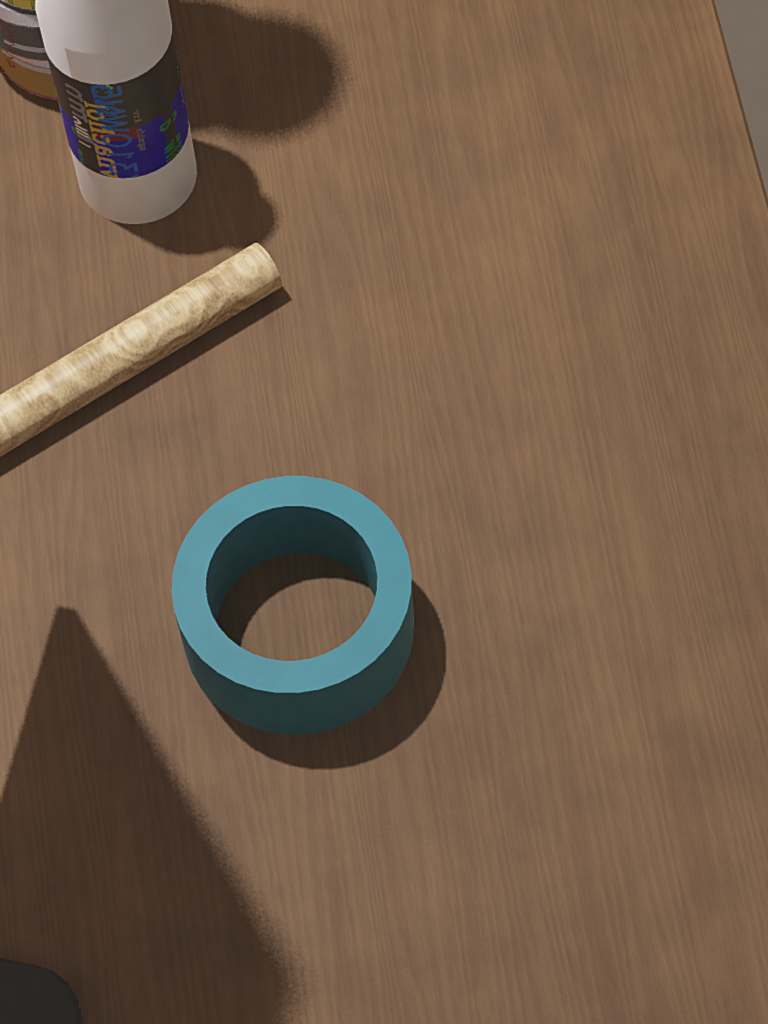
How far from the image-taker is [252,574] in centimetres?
116.5

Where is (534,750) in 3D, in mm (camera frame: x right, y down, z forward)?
(67, 106, 1120)

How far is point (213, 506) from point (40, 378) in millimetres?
121

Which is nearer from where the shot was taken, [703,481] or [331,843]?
[331,843]

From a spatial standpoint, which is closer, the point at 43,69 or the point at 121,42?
the point at 121,42

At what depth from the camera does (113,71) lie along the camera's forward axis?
1145 mm

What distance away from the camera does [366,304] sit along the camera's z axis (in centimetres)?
122.9

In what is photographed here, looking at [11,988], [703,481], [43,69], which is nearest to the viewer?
[11,988]

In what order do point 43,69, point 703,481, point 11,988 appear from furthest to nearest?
point 43,69 > point 703,481 > point 11,988

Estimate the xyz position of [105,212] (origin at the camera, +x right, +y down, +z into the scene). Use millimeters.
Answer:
(-139, -149, 1253)

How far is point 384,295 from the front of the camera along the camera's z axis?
1.231 m

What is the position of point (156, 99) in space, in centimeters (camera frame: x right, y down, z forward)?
(-10.7, -19.3, 117.7)

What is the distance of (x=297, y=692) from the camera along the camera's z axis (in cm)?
108.5

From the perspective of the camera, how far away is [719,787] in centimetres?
110.9

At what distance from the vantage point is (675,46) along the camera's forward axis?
1294mm

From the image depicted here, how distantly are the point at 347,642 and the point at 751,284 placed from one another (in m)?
0.290

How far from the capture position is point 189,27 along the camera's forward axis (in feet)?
4.298

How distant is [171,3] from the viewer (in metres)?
1.317

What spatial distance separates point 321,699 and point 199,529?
96mm

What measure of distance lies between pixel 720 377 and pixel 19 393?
1.095 ft

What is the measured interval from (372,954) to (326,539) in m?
0.192

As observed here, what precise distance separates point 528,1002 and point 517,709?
134 mm
